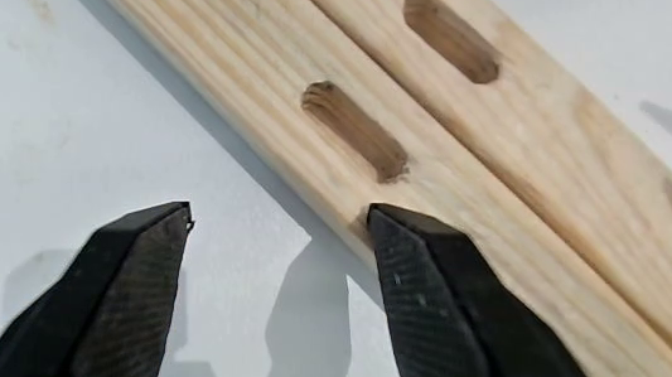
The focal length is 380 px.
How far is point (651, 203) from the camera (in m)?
0.100
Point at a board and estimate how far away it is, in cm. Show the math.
Position in the image: (317, 107)
Endpoints: (320, 214), (422, 107)
Apparent size = sqrt((422 - 320)^2 + (214 - 107)^2) = 148 px
Physical size: about 3.9 cm
Distance = focal length * physical size / apparent size = 380 * 3.9 / 148 = 10.0 cm
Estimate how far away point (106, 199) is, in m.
0.107
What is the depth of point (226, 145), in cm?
11.2
